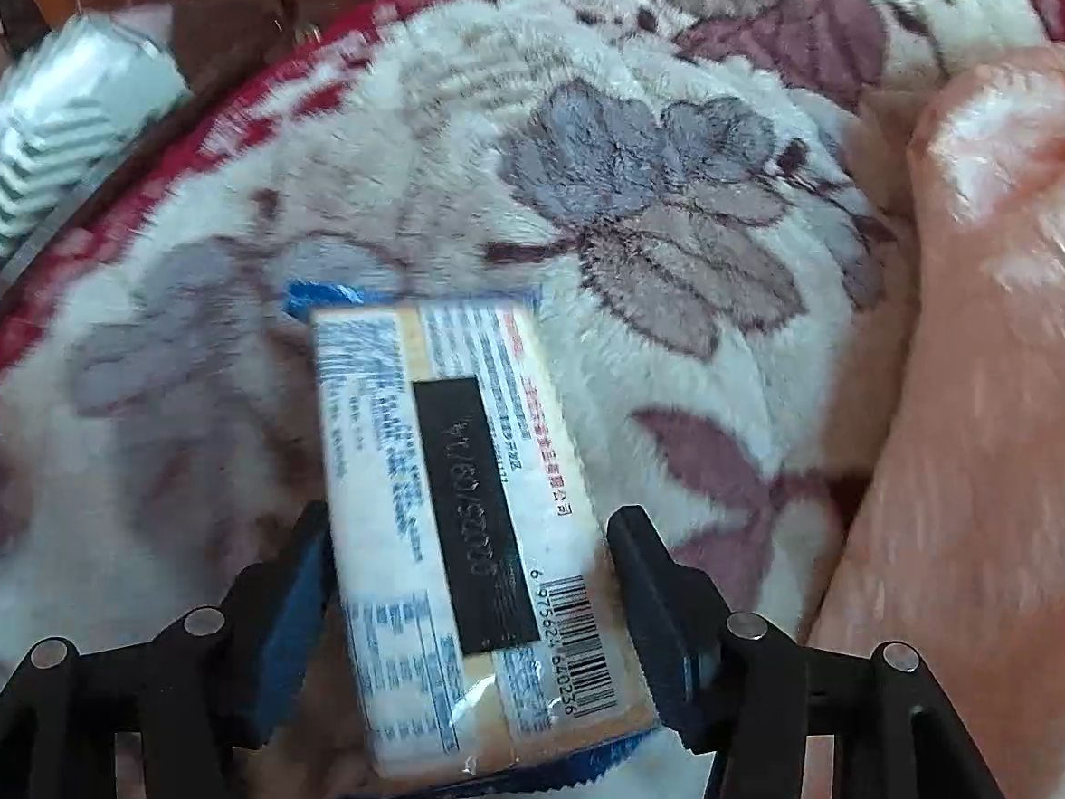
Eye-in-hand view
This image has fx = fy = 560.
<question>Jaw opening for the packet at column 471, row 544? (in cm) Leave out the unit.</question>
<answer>4.7</answer>
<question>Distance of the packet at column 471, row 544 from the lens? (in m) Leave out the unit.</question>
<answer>0.097</answer>
